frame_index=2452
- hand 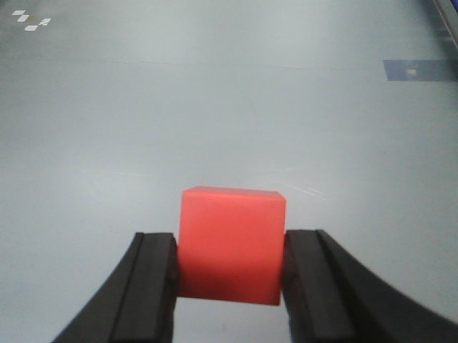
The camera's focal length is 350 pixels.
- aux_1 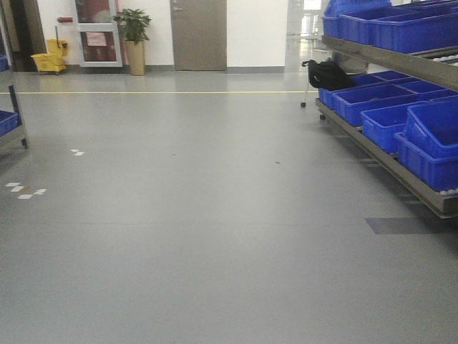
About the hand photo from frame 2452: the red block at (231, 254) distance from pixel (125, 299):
1.3 inches.
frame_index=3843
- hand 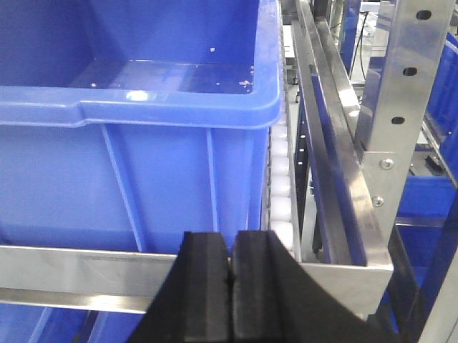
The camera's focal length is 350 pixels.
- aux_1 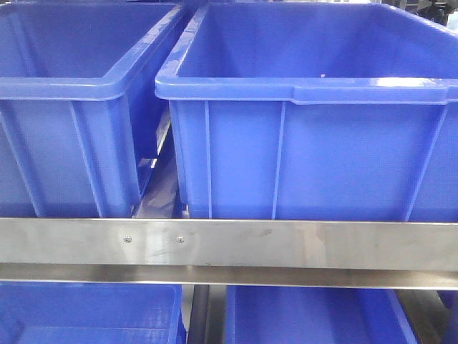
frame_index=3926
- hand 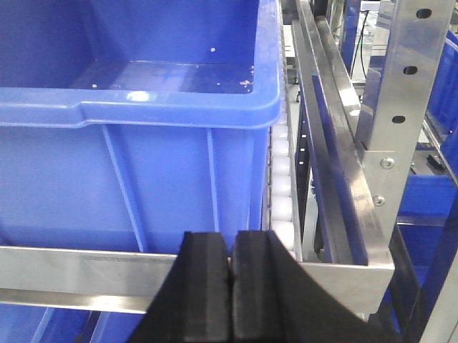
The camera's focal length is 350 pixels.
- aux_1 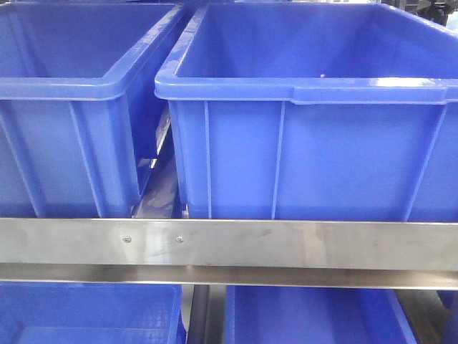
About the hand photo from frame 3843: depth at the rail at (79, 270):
12.4 inches.
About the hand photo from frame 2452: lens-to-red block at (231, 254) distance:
4.1 inches.
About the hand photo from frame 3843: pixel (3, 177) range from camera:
10.6 inches.
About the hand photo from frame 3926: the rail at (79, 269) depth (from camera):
12.6 inches.
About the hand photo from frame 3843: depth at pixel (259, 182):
10.6 inches.
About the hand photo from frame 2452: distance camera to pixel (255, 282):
4.2 inches.
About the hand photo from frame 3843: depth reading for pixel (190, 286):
3.4 inches.
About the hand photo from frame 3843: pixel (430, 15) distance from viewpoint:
12.1 inches.
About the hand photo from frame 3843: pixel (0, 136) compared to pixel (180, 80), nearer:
Pixel (0, 136).
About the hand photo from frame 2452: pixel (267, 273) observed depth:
4.1 inches.
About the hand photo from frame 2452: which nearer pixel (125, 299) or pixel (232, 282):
Pixel (125, 299).
